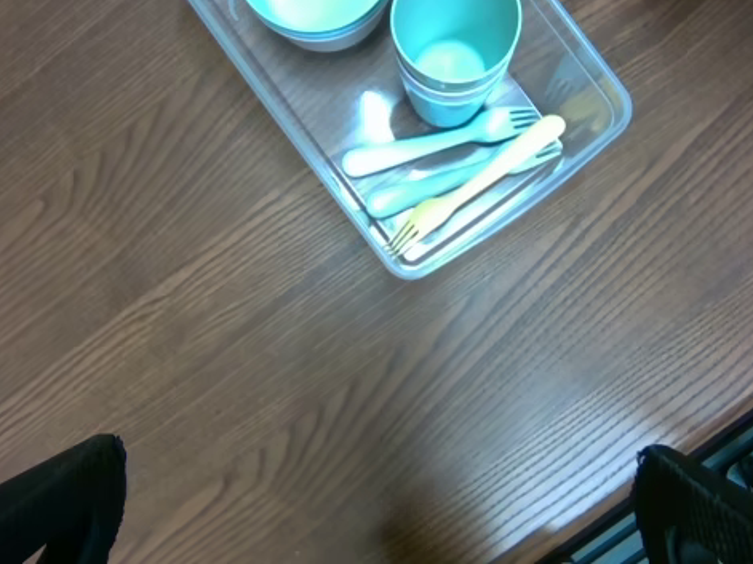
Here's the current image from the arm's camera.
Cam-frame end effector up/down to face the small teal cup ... up
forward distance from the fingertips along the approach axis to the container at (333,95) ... 38 centimetres
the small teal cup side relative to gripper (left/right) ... right
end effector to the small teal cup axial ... 33 centimetres
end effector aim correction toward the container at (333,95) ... 4 centimetres to the left; 2 centimetres up
